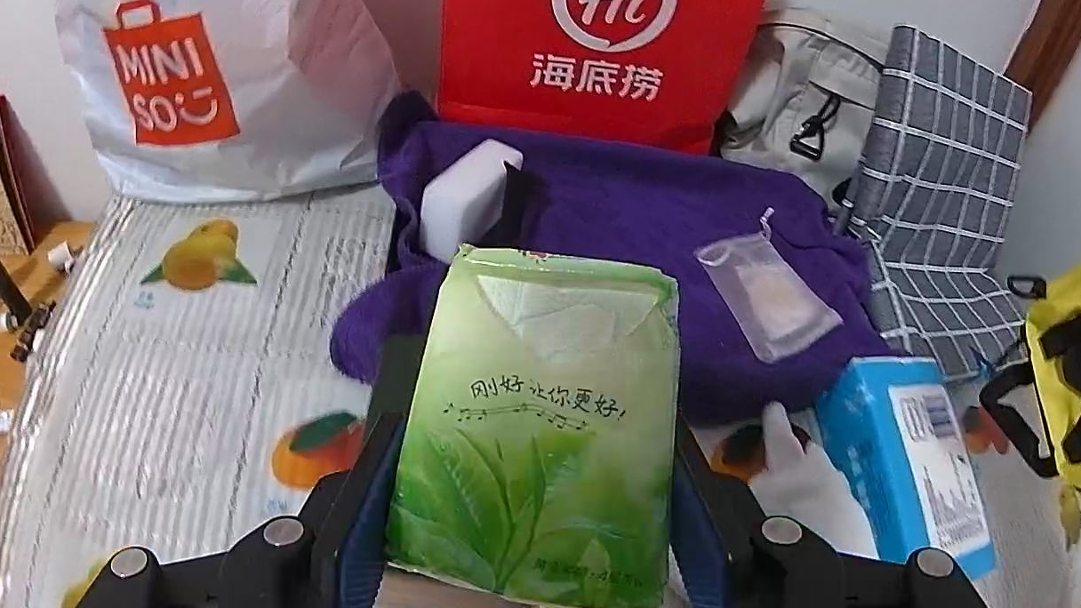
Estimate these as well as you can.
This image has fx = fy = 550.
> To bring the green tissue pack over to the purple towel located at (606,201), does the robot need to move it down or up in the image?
up
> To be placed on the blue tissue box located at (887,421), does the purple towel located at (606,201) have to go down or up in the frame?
down
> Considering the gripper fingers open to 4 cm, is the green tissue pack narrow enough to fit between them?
no
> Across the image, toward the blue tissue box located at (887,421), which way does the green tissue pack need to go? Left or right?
right
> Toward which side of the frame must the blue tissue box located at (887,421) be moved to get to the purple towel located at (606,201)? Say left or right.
left
